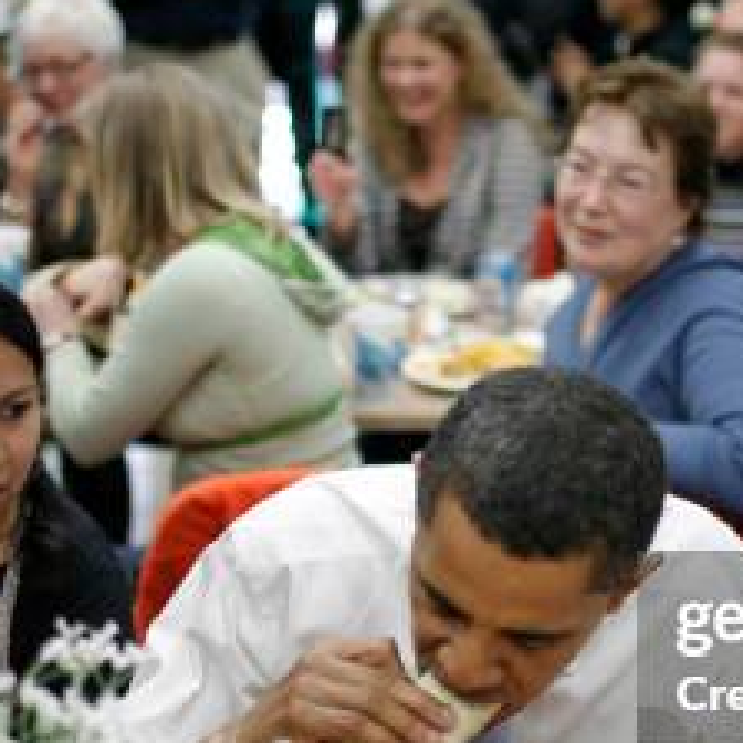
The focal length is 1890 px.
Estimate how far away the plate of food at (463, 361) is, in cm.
417.6
